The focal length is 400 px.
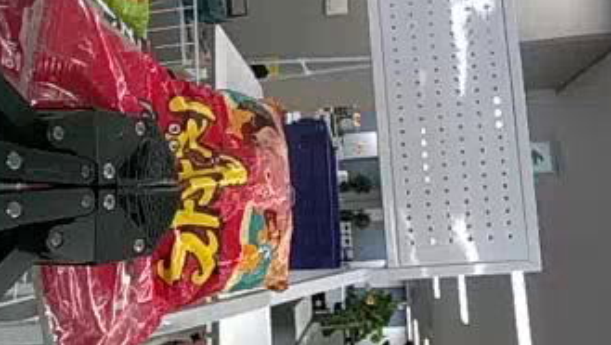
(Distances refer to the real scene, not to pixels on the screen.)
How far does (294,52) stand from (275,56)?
4.36 inches

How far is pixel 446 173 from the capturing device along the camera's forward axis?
51.9cm

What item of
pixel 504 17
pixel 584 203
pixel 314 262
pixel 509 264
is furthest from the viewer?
pixel 584 203

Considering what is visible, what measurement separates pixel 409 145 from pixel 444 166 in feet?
0.172

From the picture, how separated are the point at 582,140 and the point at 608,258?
76.1 cm

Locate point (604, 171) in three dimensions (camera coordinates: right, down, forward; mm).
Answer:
(1780, -6, 2342)

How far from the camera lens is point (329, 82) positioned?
250.0 cm

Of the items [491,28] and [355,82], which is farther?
[355,82]

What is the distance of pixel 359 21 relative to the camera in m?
2.307

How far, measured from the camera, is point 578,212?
2.644 meters

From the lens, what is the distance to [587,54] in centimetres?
228.7

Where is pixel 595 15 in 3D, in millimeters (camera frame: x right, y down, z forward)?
(1531, -830, 2102)

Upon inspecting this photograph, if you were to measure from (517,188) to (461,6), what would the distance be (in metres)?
0.258

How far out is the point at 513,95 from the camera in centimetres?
52.8

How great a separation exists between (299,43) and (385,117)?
194.5 centimetres

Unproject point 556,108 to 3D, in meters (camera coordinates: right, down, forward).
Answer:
(1.820, -0.465, 2.882)

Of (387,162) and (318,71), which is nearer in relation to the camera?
(387,162)

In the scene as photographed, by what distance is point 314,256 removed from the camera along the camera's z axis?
1.320 metres

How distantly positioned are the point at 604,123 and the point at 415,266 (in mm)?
2465

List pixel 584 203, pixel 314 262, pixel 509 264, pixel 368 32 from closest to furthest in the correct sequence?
pixel 509 264 → pixel 314 262 → pixel 368 32 → pixel 584 203

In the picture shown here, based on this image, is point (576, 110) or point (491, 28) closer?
point (491, 28)

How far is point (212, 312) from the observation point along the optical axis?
0.330 metres

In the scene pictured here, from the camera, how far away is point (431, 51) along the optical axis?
54.5 cm
